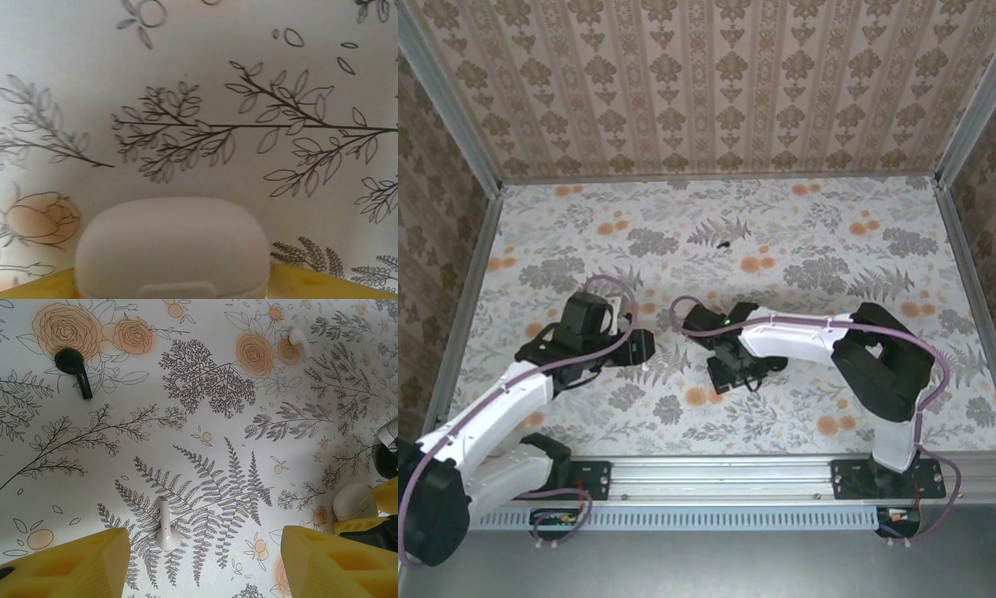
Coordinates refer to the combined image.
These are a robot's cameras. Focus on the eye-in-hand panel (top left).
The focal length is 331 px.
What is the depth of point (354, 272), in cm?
9.7
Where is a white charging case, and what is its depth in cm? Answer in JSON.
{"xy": [172, 278], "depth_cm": 7.1}
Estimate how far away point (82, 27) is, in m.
0.068
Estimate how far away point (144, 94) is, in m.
0.074
